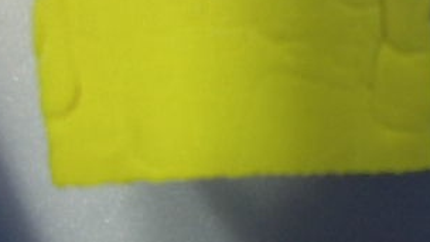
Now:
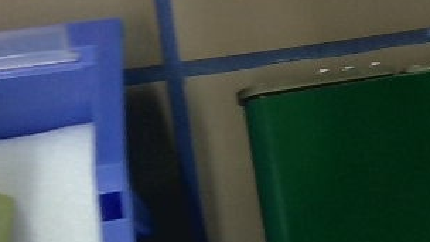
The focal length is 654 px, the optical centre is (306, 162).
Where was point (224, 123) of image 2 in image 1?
out of view
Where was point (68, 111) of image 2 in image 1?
out of view
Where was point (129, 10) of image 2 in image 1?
out of view
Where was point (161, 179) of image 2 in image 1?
out of view
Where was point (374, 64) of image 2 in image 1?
out of view
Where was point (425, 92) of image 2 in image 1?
out of view
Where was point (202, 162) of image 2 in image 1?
out of view
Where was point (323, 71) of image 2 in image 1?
out of view
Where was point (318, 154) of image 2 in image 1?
out of view
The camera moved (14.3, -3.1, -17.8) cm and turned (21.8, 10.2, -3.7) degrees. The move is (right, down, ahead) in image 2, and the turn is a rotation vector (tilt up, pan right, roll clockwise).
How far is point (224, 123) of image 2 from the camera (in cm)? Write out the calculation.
In image 1: out of view, so can't triangulate
Estimated depth ≈ 39.6 cm
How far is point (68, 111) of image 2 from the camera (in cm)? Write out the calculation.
In image 1: out of view, so can't triangulate
Estimated depth ≈ 34.2 cm
